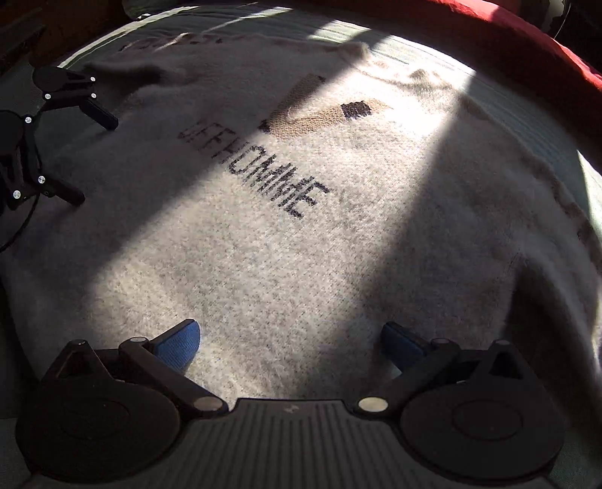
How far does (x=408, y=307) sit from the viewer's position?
0.501 ft

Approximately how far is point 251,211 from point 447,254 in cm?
13.6

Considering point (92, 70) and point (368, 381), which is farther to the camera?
point (92, 70)

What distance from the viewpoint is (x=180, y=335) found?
0.367 feet

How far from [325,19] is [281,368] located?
0.67 meters

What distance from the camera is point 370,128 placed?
22.3 centimetres

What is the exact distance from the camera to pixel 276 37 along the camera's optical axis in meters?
0.39

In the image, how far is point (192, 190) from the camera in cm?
19.9

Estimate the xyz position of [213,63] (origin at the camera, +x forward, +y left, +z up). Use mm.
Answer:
(301, 104, 265)

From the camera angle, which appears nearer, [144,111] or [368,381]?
[368,381]

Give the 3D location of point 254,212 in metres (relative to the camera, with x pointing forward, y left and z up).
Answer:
(0.188, 0.024, 0.032)

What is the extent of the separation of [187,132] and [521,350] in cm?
33.1

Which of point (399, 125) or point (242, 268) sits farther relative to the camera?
point (399, 125)

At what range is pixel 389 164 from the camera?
203mm

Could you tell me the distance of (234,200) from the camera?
19.3 centimetres

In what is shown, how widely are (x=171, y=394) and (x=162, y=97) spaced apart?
33.2cm

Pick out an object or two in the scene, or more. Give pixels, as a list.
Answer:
- red blanket (527,38)

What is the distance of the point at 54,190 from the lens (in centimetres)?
17.3
